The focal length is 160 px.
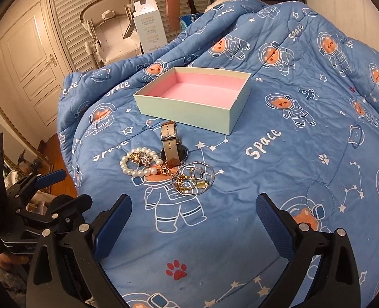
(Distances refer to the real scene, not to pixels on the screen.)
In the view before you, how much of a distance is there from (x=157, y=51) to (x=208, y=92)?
239 mm

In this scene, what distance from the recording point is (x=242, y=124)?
9.71 inches

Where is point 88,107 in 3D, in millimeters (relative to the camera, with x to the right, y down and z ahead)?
(-291, -131, 364)

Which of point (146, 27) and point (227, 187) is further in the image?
point (146, 27)

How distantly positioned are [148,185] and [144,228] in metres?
0.059

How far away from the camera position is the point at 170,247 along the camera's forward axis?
0.449ft

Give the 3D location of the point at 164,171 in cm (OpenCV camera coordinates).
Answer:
(-3.4, 2.4, 21.1)

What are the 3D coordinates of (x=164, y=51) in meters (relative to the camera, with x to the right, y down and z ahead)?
(-0.081, -0.323, 0.405)

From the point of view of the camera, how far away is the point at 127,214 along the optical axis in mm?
100

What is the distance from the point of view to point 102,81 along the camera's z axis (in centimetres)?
34.4

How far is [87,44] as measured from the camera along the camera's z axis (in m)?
0.834

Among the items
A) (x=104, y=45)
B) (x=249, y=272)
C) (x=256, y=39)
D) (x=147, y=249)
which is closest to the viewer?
(x=249, y=272)

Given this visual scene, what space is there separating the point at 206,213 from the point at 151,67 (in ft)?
1.354

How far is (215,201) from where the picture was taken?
169 mm

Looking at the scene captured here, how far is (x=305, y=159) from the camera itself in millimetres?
177

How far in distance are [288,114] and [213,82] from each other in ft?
0.608

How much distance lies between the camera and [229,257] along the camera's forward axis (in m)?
0.124

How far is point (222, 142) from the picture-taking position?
0.747ft

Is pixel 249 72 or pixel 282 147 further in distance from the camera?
pixel 249 72

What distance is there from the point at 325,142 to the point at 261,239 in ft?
0.632

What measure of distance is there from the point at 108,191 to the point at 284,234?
0.691ft

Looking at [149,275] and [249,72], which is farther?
[249,72]

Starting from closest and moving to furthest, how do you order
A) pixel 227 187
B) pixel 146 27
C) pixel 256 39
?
1. pixel 227 187
2. pixel 256 39
3. pixel 146 27
